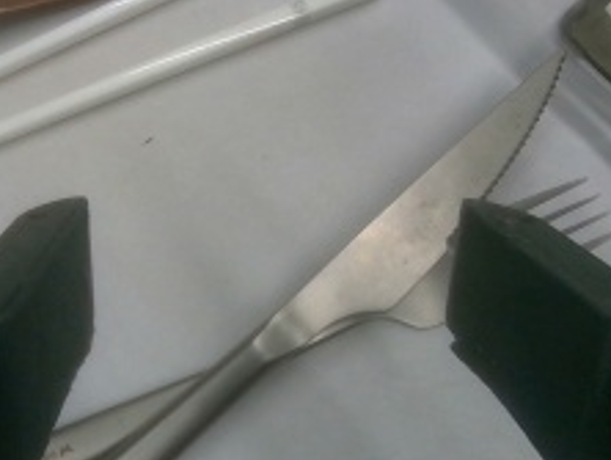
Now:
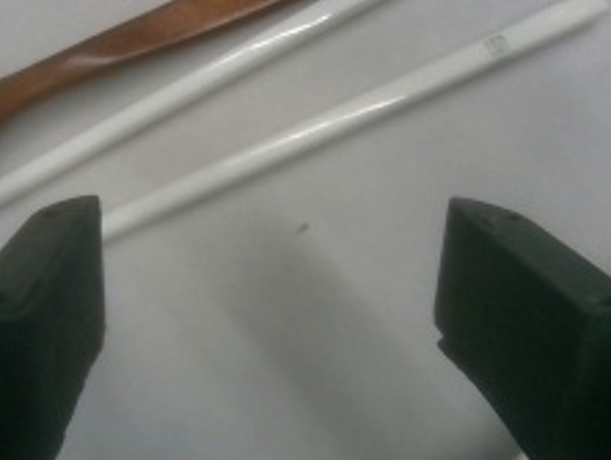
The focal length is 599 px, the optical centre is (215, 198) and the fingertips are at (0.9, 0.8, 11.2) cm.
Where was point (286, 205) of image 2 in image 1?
[134, 123]
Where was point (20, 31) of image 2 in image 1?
out of view
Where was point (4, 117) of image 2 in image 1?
out of view
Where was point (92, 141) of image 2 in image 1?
out of view
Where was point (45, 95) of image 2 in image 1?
out of view
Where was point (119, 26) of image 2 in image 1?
out of view
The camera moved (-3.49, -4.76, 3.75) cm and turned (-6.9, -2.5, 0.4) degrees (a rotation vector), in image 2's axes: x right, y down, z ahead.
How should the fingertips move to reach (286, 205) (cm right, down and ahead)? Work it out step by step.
Same point in image 1: (134, 123)
Lens distortion: small
With the camera's turn undone = (134, 123) rotated by (6.9, 2.5, -0.4) degrees = (158, 49)
Disparity in y = 49 − 205 = -156 px
Pixels from centre = 49 − 198 = -149 px
Depth = (focal length × move down − pixels from centre × move ahead) ÷ disparity = (599 × (-4.76) − (-149) × 3.75) ÷ (-156) = (-2851.24 − (-558.75)) ÷ (-156) = -2292.49 ÷ (-156) = 14.7 cm
Right of the camera = (x − centre x) × depth ÷ focal length = (286 − 215) × 14.7 ÷ 599 = 1.7 cm
Down from the camera = (y − centre y) × depth ÷ focal length = (205 − 198) × 14.7 ÷ 599 = 0.2 cm
From the fingertips = (right, down, depth) − fingertips = (1.7, 0.2, 14.7) − (0.9, 0.8, 11.2) = (0.8, -0.6, 3.5) cm
Is that point where the fingertips would close? no
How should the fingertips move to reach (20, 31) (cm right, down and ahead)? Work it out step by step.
Same point in image 1: out of view, so can't triangulate
Estimated depth ≈ 15.7 cm
Right of the camera = (x − centre x) × depth ÷ focal length = (20 − 215) × 15.7 ÷ 599 = -5.1 cm
Down from the camera = (y − centre y) × depth ÷ focal length = (31 − 198) × 15.7 ÷ 599 = -4.4 cm
From the fingertips = (right, down, depth) − fingertips = (-5.1, -4.4, 15.7) − (0.9, 0.8, 11.2) = (-6.0, -5.2, 4.5) cm
Is that point where the fingertips would close? no
